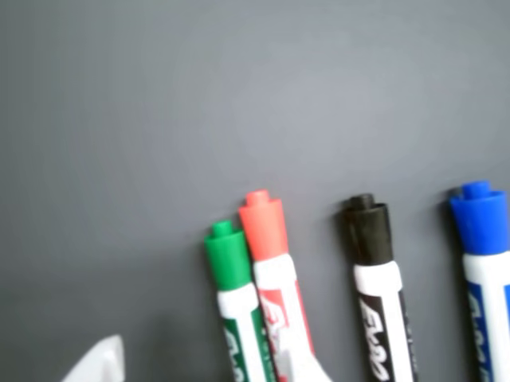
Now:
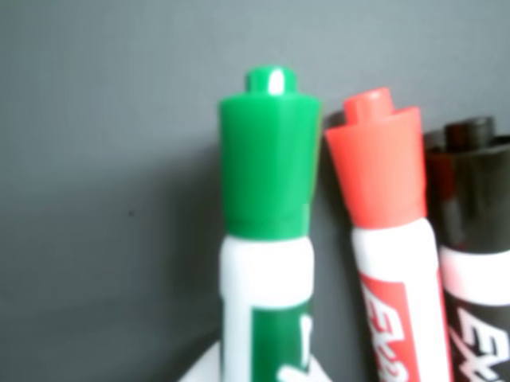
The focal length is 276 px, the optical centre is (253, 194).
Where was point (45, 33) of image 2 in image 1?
[174, 146]
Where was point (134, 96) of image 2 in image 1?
[211, 177]
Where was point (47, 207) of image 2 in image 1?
[157, 229]
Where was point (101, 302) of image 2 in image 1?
[175, 287]
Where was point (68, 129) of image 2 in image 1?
[177, 190]
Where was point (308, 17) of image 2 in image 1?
[295, 147]
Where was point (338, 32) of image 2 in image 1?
[308, 153]
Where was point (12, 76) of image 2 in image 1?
[154, 164]
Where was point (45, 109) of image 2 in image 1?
[167, 180]
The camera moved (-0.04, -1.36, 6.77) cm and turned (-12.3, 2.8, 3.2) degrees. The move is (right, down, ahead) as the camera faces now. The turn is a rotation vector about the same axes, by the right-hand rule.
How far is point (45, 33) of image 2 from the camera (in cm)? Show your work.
Match in image 1: (174, 146)
Lens distortion: small
Without the rotation = (174, 146) rotated by (12.3, -2.8, -3.2) degrees = (149, 86)
Parallax in x = 149 - 45 = 104 px
Pixels from centre = 149 - 253 = -104 px
Depth = (focal length * move right - pixels from centre * move ahead) / parallax = (276 * (-0.04) - (-104) * 6.77) / 104 = (-11.04 - (-704.08)) / 104 = 693.04 / 104 = 6.7 cm
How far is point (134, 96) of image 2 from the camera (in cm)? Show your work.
Match in image 1: (211, 177)
Lens distortion: small
Without the rotation = (211, 177) rotated by (12.3, -2.8, -3.2) degrees = (193, 118)
Parallax in x = 193 - 134 = 59 px
Pixels from centre = 193 - 253 = -60 px
Depth = (focal length * move right - pixels from centre * move ahead) / parallax = (276 * (-0.04) - (-60) * 6.77) / 59 = (-11.04 - (-406.2)) / 59 = 395.16 / 59 = 6.7 cm
